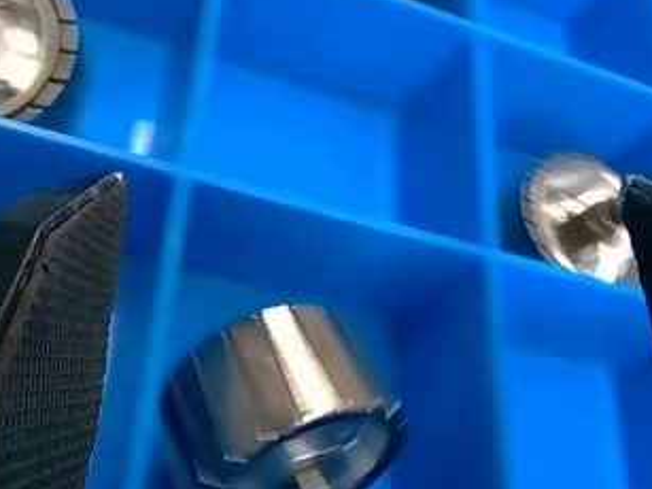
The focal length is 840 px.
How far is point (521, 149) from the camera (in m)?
0.195
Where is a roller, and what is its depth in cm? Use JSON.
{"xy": [279, 417], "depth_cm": 11.9}
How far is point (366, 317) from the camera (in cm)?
16.2
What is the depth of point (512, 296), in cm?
15.7
